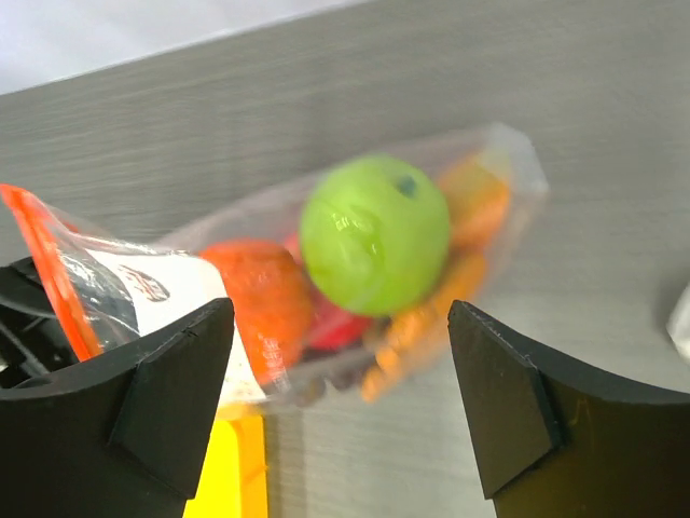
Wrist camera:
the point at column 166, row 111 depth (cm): 48.2
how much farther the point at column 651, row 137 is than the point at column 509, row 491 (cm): 20.1
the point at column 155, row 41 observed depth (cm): 46.6
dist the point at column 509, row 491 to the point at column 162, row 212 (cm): 47.4
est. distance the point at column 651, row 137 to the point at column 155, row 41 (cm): 48.7
